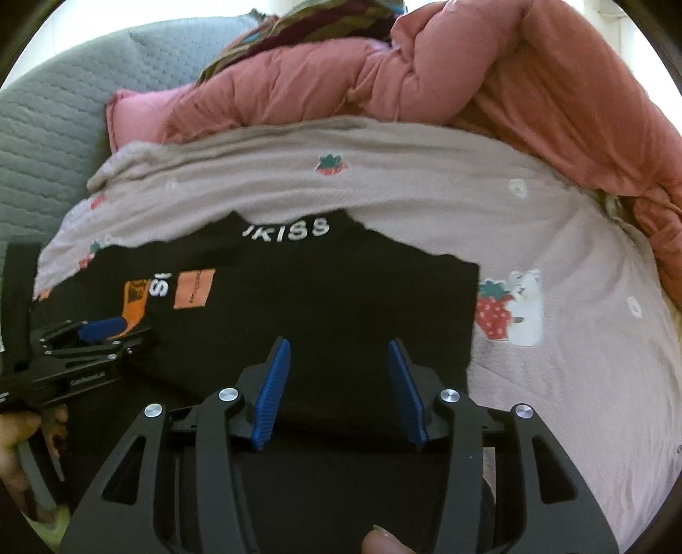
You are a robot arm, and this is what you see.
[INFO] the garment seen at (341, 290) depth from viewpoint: 213 mm
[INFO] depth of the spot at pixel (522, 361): 166 mm
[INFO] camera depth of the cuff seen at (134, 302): 214 mm
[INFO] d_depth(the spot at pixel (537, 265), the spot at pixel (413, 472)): 98 mm
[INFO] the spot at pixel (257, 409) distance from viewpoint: 73 mm
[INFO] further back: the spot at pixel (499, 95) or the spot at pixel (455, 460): the spot at pixel (499, 95)
